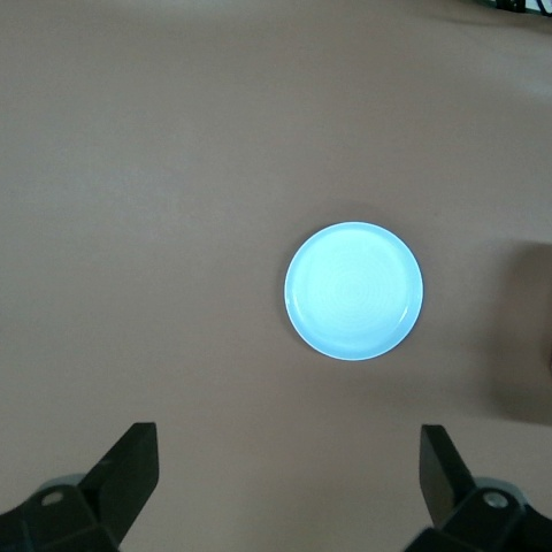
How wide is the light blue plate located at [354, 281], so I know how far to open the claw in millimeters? Around 185 millimeters.
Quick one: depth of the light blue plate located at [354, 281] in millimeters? Around 606 millimeters.
